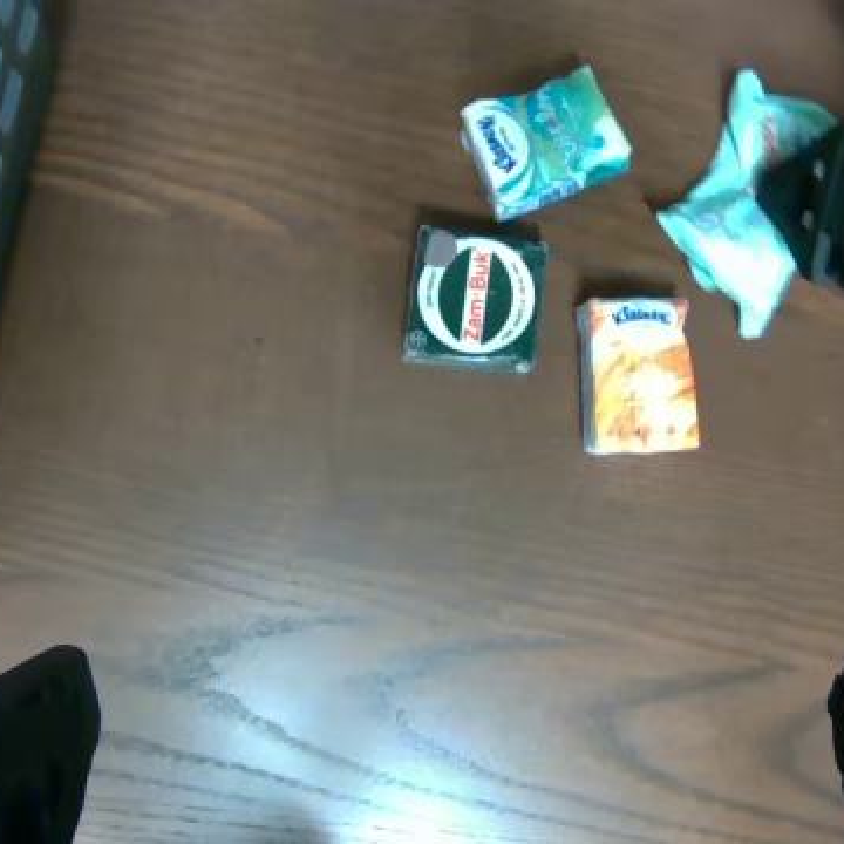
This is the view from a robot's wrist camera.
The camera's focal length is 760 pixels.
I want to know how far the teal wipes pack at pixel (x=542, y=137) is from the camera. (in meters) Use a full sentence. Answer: The teal wipes pack at pixel (x=542, y=137) sits 0.357 meters from the camera.
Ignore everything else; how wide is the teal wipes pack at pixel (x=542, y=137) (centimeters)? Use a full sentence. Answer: Edge to edge, the teal wipes pack at pixel (x=542, y=137) spans 6.9 centimeters.
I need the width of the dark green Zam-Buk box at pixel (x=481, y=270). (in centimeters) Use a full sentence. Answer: A grasp on the dark green Zam-Buk box at pixel (x=481, y=270) requires a jaw opening of about 6.0 centimeters.
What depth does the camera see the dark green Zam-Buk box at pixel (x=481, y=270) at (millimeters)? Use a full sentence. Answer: The camera is separated from the dark green Zam-Buk box at pixel (x=481, y=270) by 362 millimeters.
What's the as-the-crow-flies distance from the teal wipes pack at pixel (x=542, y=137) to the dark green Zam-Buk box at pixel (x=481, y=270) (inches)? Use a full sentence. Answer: Taking depth into account, the teal wipes pack at pixel (x=542, y=137) and the dark green Zam-Buk box at pixel (x=481, y=270) are 2.7 inches apart.
